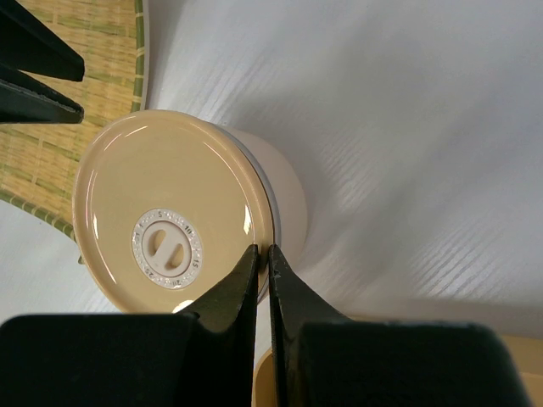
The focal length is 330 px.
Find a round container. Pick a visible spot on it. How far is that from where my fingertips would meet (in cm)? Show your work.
Where the fingertips would meet: at (263, 251), depth ≈ 14.9 cm
Round container: at (176, 190), depth ≈ 16.0 cm
Forward = object depth - fingertip depth = 16.0 - 14.9 = 1.1 cm
Right of the fingertips ≈ -4.2 cm
Down from the fingertips ≈ -2.8 cm
Straight-line distance = √(forward² + right² + down²) = √(1.1² + (-4.2)² + (-2.8)²) = 5.2 cm
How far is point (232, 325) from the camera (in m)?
0.066
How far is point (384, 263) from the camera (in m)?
0.198
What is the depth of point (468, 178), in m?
0.177
